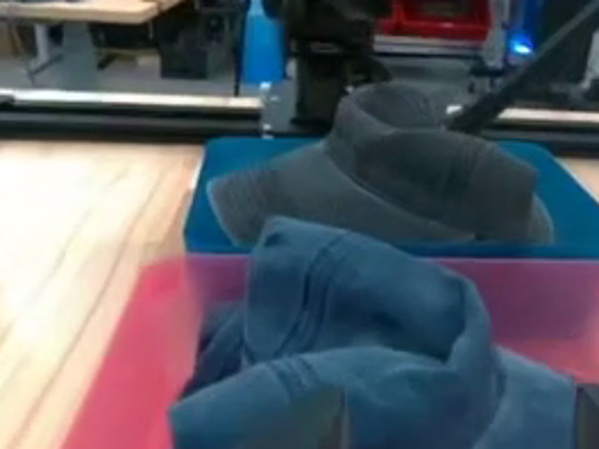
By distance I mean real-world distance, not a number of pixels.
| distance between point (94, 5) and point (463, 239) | 184.9 centimetres |
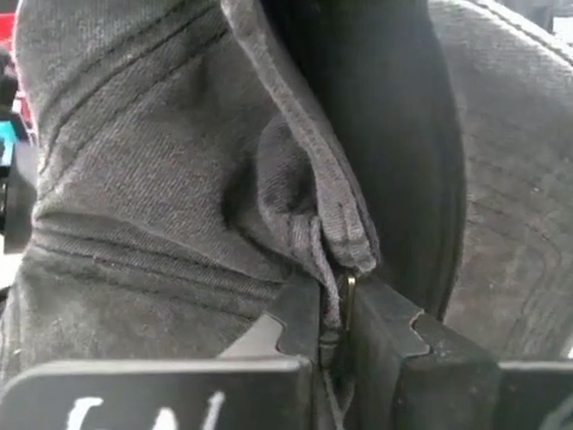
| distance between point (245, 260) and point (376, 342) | 5.0 centimetres |
